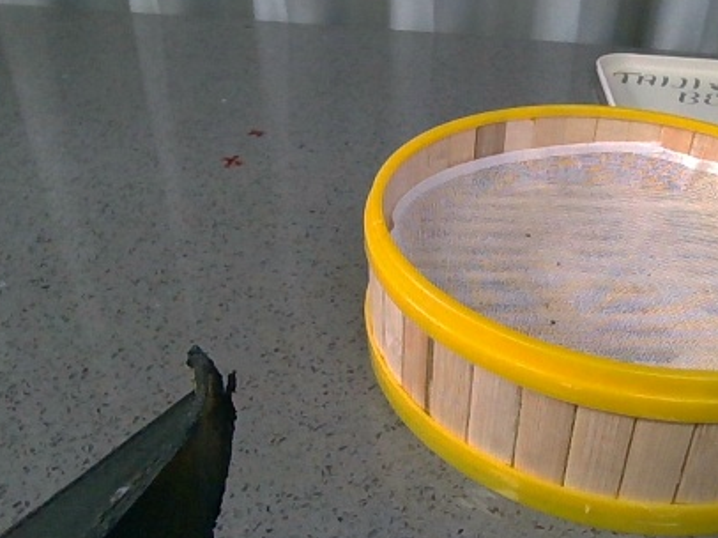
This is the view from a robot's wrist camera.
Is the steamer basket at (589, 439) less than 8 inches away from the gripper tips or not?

yes

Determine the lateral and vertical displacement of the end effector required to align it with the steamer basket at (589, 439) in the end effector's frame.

right 1.3 inches, then down 3.5 inches

